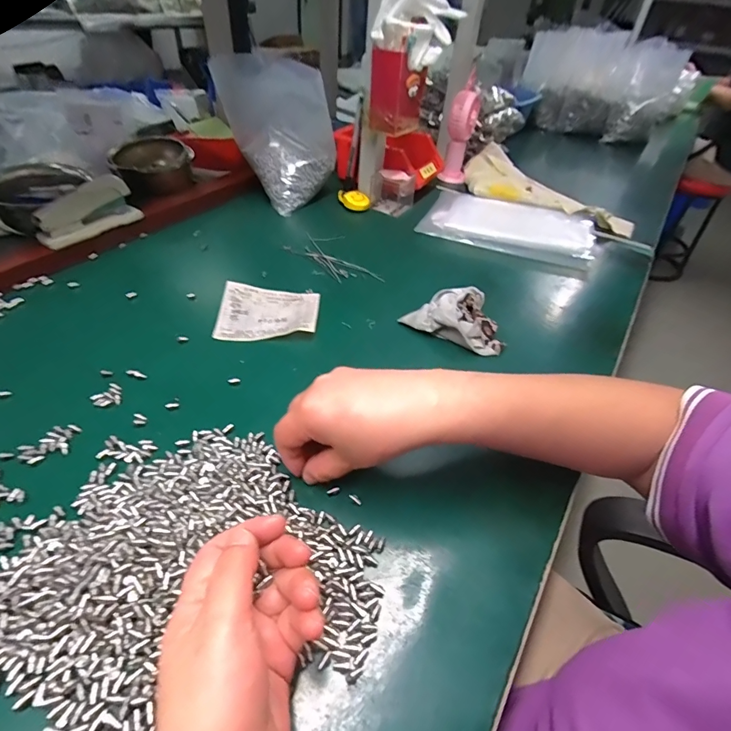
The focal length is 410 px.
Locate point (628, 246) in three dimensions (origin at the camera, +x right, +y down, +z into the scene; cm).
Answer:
(41.2, -18.7, 64.4)

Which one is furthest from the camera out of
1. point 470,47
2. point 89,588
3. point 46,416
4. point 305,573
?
point 470,47

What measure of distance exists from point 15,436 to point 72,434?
0.139 ft

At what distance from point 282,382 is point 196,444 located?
100 millimetres

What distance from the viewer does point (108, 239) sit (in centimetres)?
55.3

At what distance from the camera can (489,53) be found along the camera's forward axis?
157.7 centimetres

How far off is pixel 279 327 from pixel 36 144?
54.4 centimetres

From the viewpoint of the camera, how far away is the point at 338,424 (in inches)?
10.49

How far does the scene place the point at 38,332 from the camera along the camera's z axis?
427 mm

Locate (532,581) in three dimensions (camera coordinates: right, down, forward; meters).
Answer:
(0.112, 0.145, 0.276)

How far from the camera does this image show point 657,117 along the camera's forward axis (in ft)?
4.943

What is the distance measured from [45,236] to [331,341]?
375 mm

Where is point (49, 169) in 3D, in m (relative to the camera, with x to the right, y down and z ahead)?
(-0.427, -0.265, 0.555)

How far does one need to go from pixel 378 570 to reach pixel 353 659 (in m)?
0.053

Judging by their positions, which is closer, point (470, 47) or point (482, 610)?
point (482, 610)

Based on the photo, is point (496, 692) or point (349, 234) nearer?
point (496, 692)

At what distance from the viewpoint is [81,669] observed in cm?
22.6

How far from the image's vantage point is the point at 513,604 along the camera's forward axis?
0.264 m

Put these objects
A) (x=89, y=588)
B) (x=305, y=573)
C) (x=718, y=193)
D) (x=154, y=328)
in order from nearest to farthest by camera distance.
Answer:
(x=305, y=573), (x=89, y=588), (x=154, y=328), (x=718, y=193)

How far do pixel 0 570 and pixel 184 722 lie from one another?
0.190 meters

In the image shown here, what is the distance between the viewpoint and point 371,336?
45.8 centimetres

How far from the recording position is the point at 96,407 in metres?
0.361
